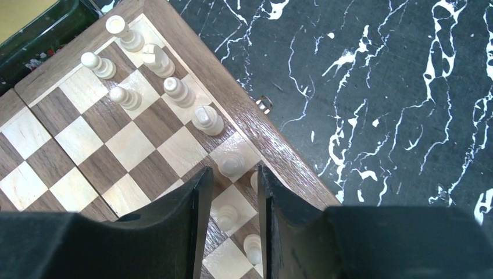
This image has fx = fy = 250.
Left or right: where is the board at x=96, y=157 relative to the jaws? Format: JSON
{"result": "left"}
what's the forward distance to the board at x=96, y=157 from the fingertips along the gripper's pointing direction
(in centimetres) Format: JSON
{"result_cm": 4.0}
